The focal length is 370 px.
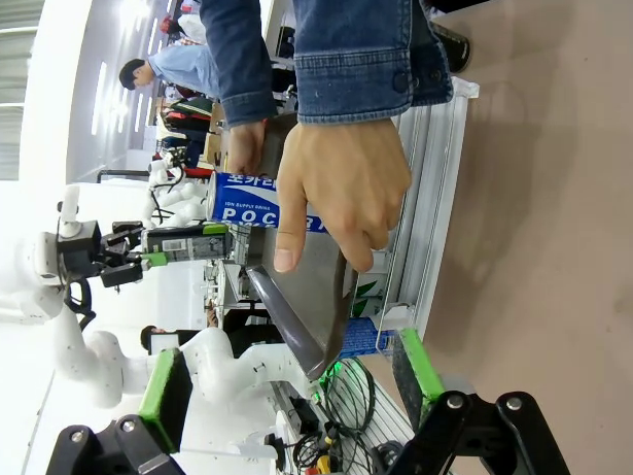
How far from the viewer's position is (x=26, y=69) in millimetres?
2966

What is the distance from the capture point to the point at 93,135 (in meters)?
4.10

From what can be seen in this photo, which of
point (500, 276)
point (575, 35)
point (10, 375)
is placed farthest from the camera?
point (10, 375)

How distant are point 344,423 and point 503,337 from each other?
74.5 centimetres

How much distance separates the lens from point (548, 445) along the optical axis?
7.5cm

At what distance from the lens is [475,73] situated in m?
0.42

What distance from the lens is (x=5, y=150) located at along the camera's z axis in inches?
121.28

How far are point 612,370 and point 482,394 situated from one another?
173mm

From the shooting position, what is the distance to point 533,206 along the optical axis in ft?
1.12

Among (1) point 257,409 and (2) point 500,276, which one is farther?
(1) point 257,409

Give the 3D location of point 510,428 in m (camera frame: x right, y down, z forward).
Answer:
(0.053, 0.052, 0.085)

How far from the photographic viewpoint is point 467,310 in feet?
1.39

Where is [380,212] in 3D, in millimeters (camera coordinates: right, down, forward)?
(47, -18, 272)

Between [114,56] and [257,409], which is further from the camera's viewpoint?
[114,56]

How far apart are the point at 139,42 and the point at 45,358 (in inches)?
191.22

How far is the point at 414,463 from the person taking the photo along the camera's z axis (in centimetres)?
7.8

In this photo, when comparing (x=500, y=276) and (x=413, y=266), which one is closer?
(x=500, y=276)

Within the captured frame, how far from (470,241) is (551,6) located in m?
0.30

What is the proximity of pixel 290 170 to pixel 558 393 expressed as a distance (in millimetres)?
323

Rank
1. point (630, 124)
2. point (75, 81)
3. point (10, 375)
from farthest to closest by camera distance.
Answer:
point (75, 81) > point (10, 375) > point (630, 124)

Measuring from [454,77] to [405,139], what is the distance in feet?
0.50

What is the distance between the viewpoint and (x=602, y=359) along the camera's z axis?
0.823 feet

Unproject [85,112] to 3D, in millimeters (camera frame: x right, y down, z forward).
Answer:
(-2759, -1500, 3739)
